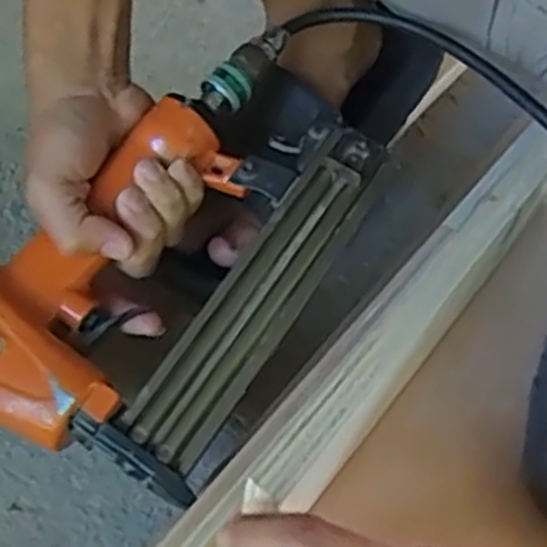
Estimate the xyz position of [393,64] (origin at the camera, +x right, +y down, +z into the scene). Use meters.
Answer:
(0.082, -0.144, 0.573)

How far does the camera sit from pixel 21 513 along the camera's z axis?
421mm

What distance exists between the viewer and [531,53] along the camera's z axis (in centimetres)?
46.6

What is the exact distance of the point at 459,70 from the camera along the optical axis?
26.82 inches

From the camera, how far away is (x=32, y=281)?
0.415m

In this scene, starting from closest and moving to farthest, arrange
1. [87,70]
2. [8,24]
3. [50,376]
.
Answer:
[50,376], [87,70], [8,24]

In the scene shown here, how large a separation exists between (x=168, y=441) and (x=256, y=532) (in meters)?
0.078

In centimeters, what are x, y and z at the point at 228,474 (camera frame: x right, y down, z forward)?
(-2.1, 9.1, 38.8)

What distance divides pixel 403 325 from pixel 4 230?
0.262 m

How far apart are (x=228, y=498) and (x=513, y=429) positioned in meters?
0.176

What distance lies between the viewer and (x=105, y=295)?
1.394ft

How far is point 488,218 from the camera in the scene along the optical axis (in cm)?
48.5

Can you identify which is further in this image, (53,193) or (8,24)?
(8,24)

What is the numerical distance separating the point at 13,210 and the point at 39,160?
0.480 ft

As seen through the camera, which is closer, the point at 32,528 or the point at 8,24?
the point at 32,528

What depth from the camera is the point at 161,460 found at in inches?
15.35

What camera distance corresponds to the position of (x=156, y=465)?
0.389 m

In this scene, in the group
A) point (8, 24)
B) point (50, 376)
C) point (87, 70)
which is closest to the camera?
point (50, 376)

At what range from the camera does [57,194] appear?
400mm

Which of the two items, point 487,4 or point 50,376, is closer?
point 50,376

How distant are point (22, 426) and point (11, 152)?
10.00 inches

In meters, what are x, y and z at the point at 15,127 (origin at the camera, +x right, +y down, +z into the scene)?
(-0.186, -0.105, 0.589)

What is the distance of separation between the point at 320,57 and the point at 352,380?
0.226m
